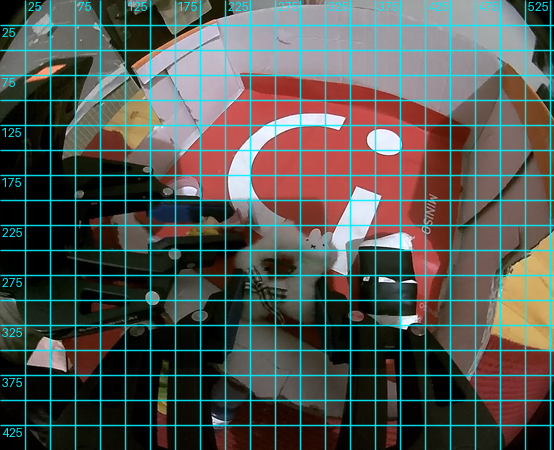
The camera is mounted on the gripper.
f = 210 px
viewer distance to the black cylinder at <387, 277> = 9.5 centimeters
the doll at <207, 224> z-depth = 13.6 centimeters
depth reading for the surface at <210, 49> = 17.2 centimeters
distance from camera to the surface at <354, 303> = 11.3 centimeters
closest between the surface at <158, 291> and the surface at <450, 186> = the surface at <158, 291>
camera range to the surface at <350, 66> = 15.0 centimeters
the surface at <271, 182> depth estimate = 16.9 centimeters
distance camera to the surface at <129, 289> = 7.9 centimeters
